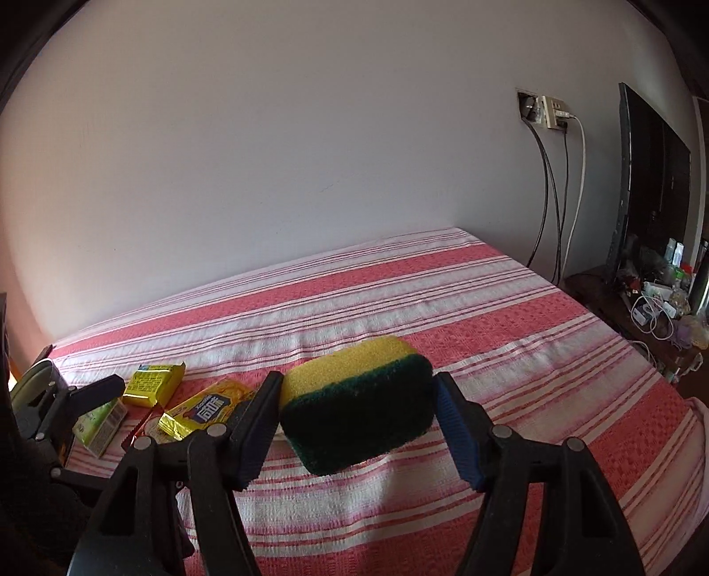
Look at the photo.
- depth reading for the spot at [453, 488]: 12.4 cm
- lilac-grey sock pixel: not in view
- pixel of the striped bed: [443, 284]
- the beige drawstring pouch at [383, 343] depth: beige drawstring pouch not visible
